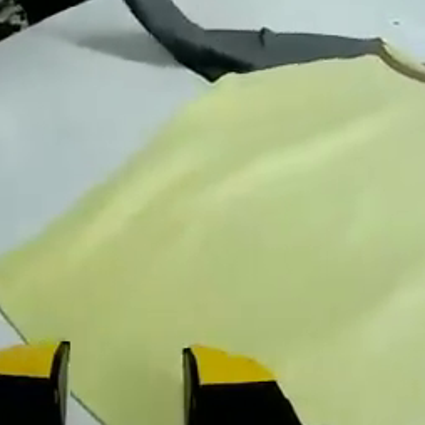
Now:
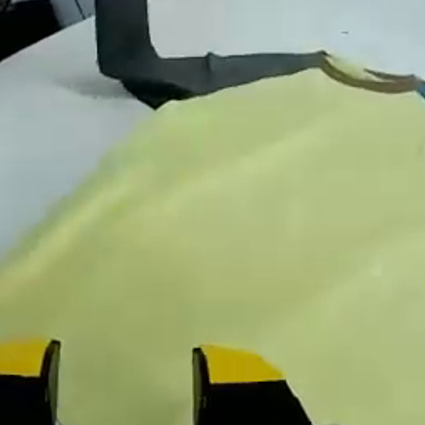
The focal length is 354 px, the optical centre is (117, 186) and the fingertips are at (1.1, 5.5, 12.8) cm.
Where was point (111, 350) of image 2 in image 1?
[145, 342]
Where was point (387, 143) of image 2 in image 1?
out of view
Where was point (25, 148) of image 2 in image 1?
[64, 114]
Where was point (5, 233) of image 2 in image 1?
[42, 207]
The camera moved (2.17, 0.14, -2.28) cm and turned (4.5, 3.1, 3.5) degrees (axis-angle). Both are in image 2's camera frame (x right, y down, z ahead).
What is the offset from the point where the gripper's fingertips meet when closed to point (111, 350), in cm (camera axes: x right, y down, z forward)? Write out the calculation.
In image 1: (145, 342)
Lens distortion: too large to triangulate
Depth by eye ≈ 17.1 cm
Right of the camera ≈ -0.4 cm
Down from the camera ≈ 8.6 cm
Offset = (right, down, depth) - fingertips = (-0.4, 8.6, 17.1) - (1.1, 5.5, 12.8) = (-1.5, 3.1, 4.3) cm
Between the fingers? no
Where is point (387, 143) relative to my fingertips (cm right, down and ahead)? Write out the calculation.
In image 1: out of view, so can't triangulate
Depth by eye ≈ 22.8 cm
Right of the camera ≈ 22.2 cm
Down from the camera ≈ -3.6 cm
Offset = (right, down, depth) - fingertips = (22.2, -3.6, 22.8) - (1.1, 5.5, 12.8) = (21.1, -9.1, 10.0) cm
Between the fingers? no
